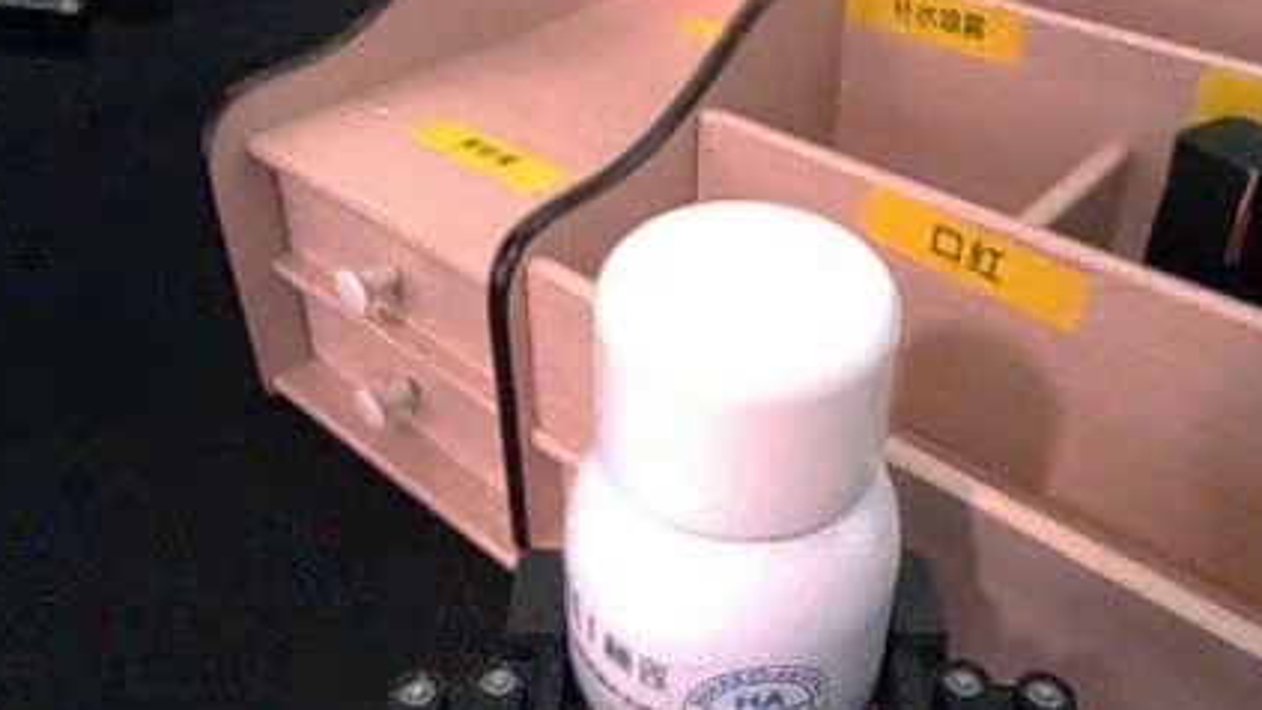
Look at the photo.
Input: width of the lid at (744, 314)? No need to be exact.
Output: The lid at (744, 314): about 3 cm.
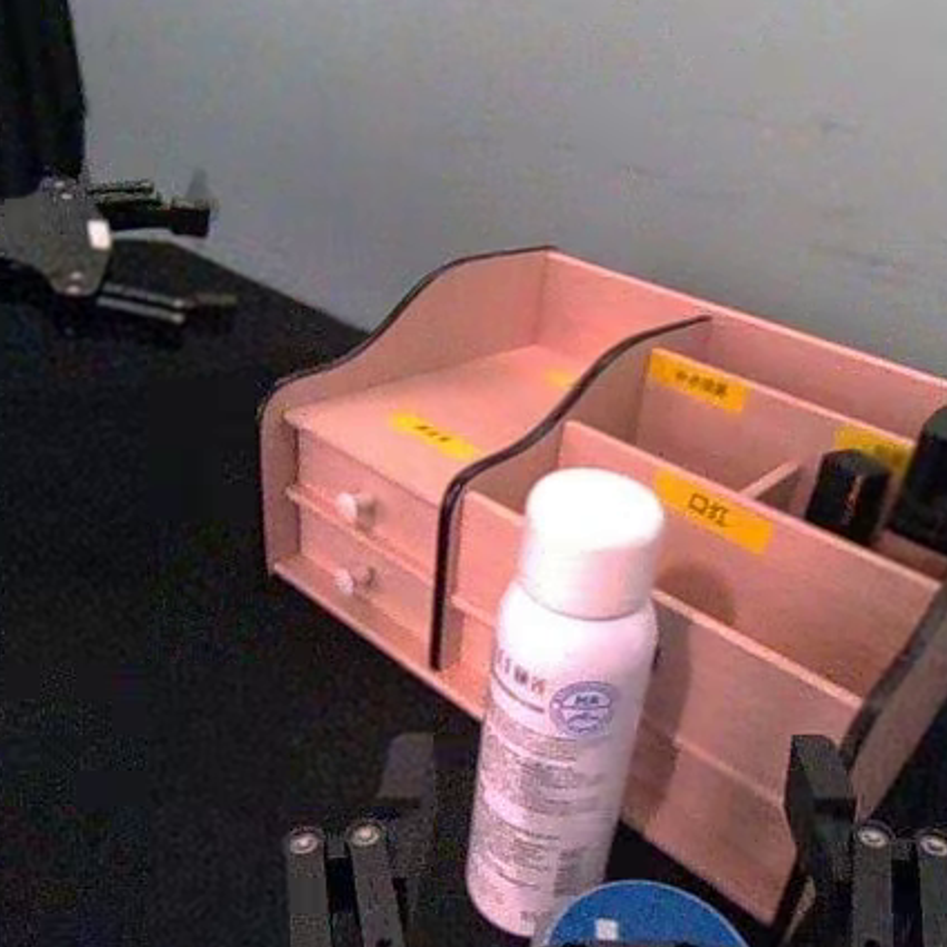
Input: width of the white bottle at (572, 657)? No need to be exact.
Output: The white bottle at (572, 657): about 4 cm.
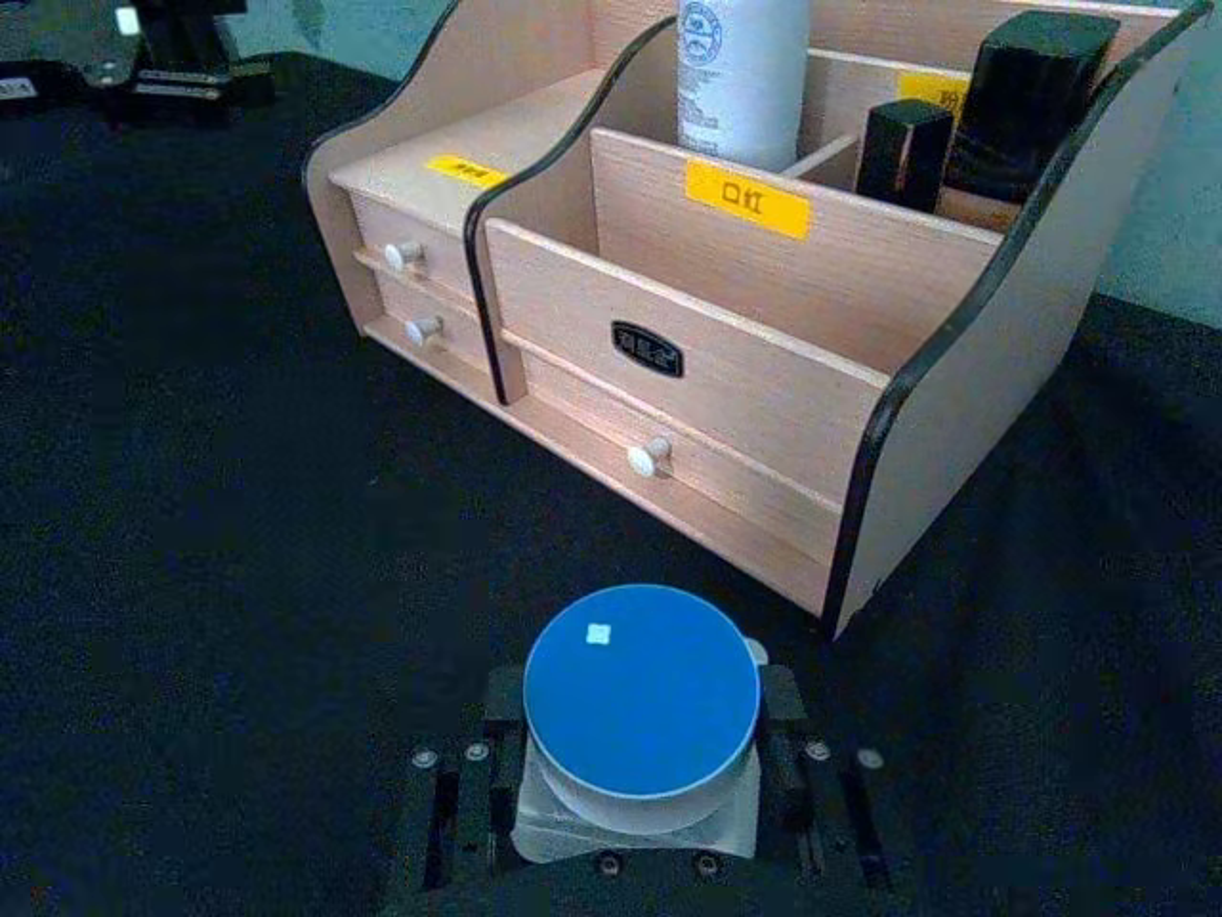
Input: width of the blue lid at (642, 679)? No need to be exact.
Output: The blue lid at (642, 679): about 5 cm.
